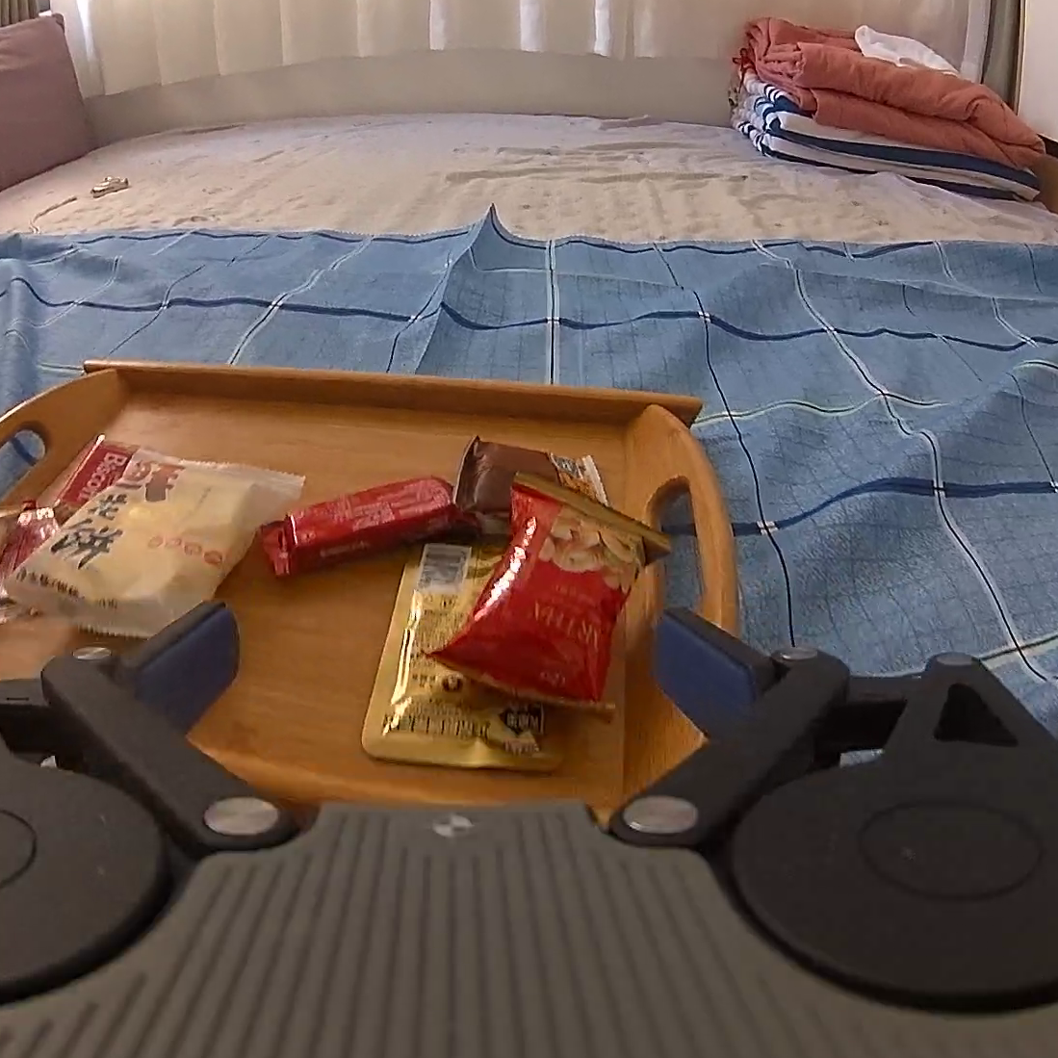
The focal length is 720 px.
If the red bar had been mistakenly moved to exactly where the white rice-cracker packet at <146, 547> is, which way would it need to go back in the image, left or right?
right
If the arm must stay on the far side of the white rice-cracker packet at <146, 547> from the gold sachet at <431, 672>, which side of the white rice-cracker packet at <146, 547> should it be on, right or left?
left
